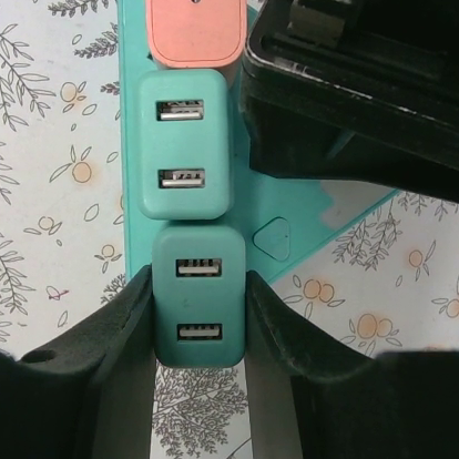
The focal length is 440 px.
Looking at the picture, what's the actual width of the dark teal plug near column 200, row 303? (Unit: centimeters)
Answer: About 2.4 cm.
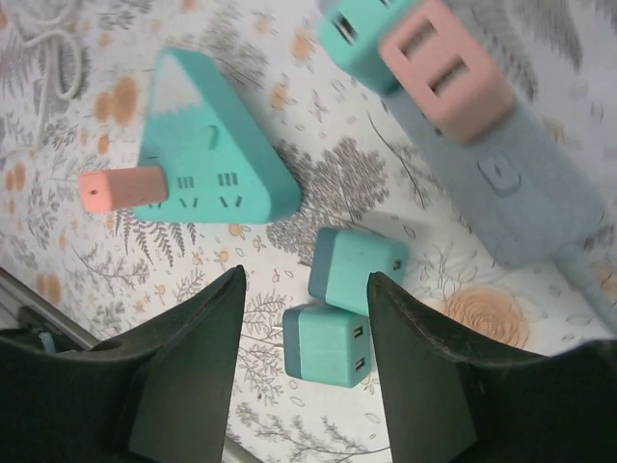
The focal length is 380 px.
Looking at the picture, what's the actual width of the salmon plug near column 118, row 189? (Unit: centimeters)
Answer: About 2.6 cm.
